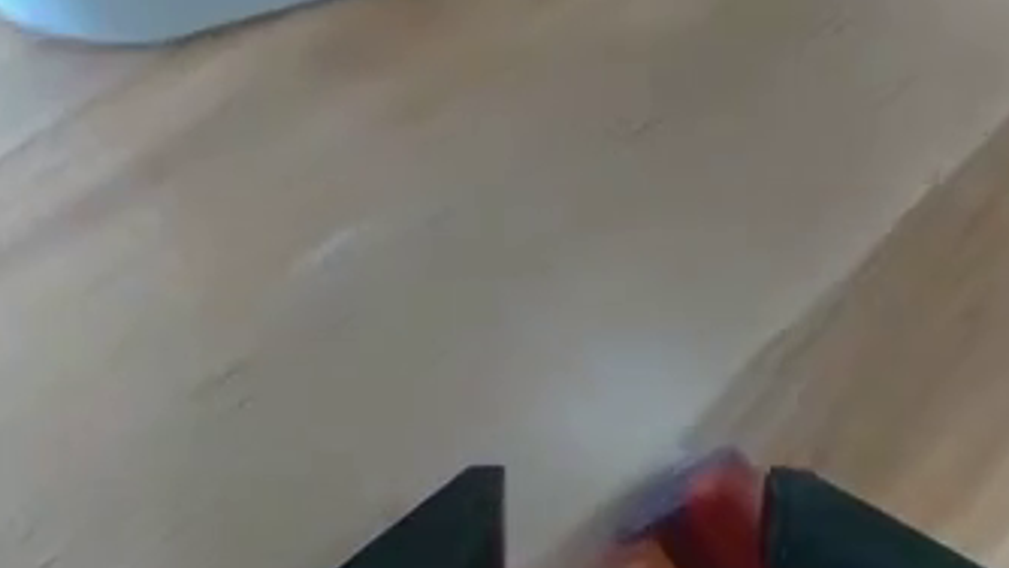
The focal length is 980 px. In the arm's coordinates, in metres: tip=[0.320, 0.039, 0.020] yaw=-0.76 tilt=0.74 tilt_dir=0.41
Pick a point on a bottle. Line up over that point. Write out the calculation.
Bottle: at (711, 566)
Where the gripper would land: (587, 543)
Gap right in the picture ~ 0.011 m
Gap up in the picture ~ -0.005 m
Picture right, in the arm's axes = (cos(yaw), sin(yaw)) = (cos(-0.76), sin(-0.76)) = (0.725, -0.689)
Picture up, in the arm's axes = (-sin(yaw), cos(yaw)) = (0.689, 0.725)
Move = gap right * picture right + gap up * picture up = 0.011 * (0.725, -0.689) + (-0.005) * (0.689, 0.725) = (0.005, -0.011) m
Goal = tip + move = (0.320, 0.039) + (0.005, -0.011) = (0.325, 0.028) m
Distance to move = sqrt(0.005**2 + (-0.011)**2) = 0.012 m
Lined up before the move (within 0.02 m)? 0.012 < 0.02, so yes
